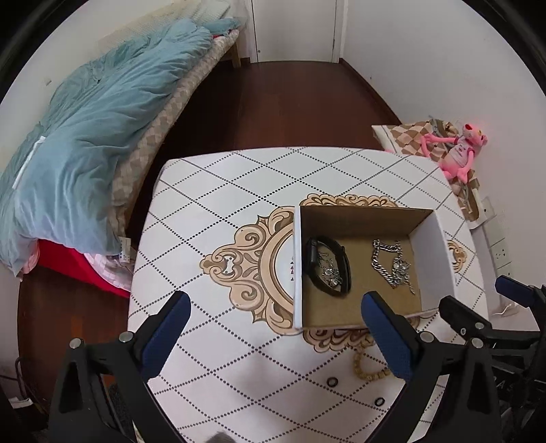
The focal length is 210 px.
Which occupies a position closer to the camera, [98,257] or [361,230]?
[361,230]

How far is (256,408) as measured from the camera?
0.177 meters

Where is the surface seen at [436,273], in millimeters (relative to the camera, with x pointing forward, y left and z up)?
(193, -195, -51)

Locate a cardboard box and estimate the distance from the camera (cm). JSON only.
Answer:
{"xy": [298, 266], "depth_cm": 18.2}

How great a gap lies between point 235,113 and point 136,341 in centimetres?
137.6

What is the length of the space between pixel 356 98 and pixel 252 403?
1.723 metres

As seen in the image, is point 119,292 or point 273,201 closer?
point 273,201

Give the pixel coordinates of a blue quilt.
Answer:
(85,136)

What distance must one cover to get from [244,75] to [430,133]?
1.631 metres

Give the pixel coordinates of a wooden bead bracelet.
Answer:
(367, 371)

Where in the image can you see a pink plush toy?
(457, 153)

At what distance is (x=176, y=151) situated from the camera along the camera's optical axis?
1.028m

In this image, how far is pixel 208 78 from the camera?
1.534 metres

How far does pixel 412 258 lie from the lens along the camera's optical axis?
0.248 metres

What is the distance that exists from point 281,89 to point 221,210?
1.468 metres

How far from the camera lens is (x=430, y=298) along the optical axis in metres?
0.201

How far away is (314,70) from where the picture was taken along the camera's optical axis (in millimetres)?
1528

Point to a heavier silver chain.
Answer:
[389,269]

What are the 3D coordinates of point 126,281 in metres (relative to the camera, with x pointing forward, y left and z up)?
(0.365, 0.324, -0.109)

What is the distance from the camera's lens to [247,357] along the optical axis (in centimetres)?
20.7

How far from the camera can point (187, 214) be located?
0.296m

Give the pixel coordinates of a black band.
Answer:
(345, 269)

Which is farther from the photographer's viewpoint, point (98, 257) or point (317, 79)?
point (317, 79)
